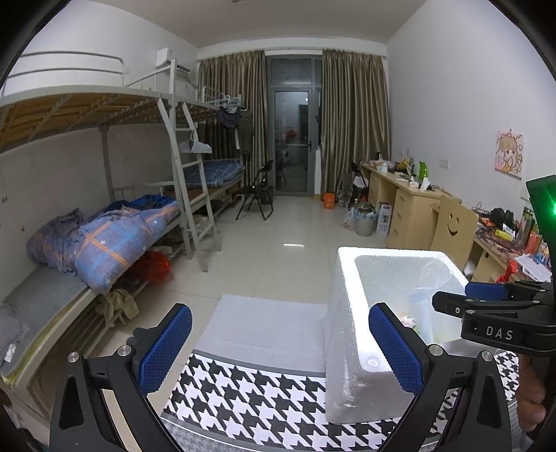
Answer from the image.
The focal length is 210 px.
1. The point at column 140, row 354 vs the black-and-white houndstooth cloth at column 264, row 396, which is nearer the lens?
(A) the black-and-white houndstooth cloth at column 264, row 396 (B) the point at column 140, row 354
B
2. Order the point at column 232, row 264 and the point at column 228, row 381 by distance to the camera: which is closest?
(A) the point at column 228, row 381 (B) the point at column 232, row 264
A
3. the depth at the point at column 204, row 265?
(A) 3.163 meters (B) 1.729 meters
B
